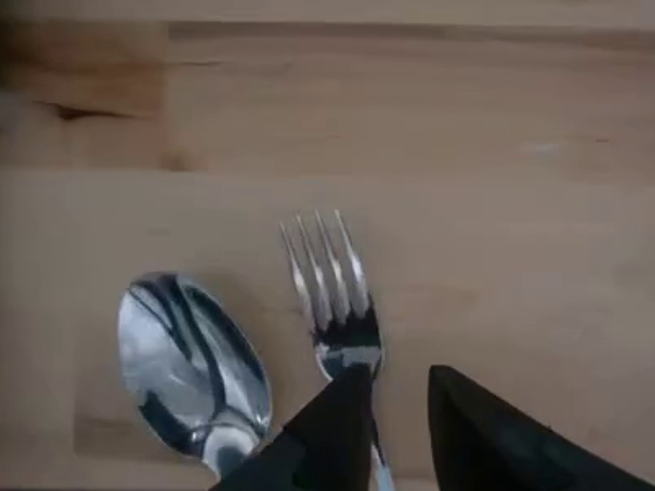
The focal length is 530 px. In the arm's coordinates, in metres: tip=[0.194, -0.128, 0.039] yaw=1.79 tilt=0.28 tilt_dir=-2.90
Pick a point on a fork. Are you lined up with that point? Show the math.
Fork: at (339, 311)
Going straight down, the gripper lands at: (390, 349)
Offset right in the image: about -0.016 m
Offset up in the image: about 0.012 m
Image right, in the arm's axes = (cos(yaw), sin(yaw)) = (cos(1.79), sin(1.79)) = (-0.217, 0.976)
Image up, in the arm's axes = (-sin(yaw), cos(yaw)) = (-0.976, -0.217)
Move = offset right * image right + offset up * image up = -0.016 * (-0.217, 0.976) + 0.012 * (-0.976, -0.217) = (-0.008, -0.018) m
Goal = tip + move = (0.194, -0.128) + (-0.008, -0.018) = (0.186, -0.146) m
Length of the move = sqrt((-0.008)^2 + (-0.018)^2) = 0.01970 m
Lined up (within 0.02 m)? 0.01970 < 0.02, so yes
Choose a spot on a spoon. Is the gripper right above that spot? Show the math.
Spoon: at (195, 369)
Going straight down, the gripper lands at: (390, 349)
Offset right in the image: about -0.059 m
Offset up in the image: about -0.004 m
Image right, in the arm's axes = (cos(yaw), sin(yaw)) = (cos(1.79), sin(1.79)) = (-0.217, 0.976)
Image up, in the arm's axes = (-sin(yaw), cos(yaw)) = (-0.976, -0.217)
Move = offset right * image right + offset up * image up = -0.059 * (-0.217, 0.976) + (-0.004) * (-0.976, -0.217) = (0.017, -0.057) m
Goal = tip + move = (0.194, -0.128) + (0.017, -0.057) = (0.211, -0.185) m
Length of the move = sqrt(0.017^2 + (-0.057)^2) = 0.059 m
Lined up (within 0.02 m)? 0.059 >= 0.02, so no
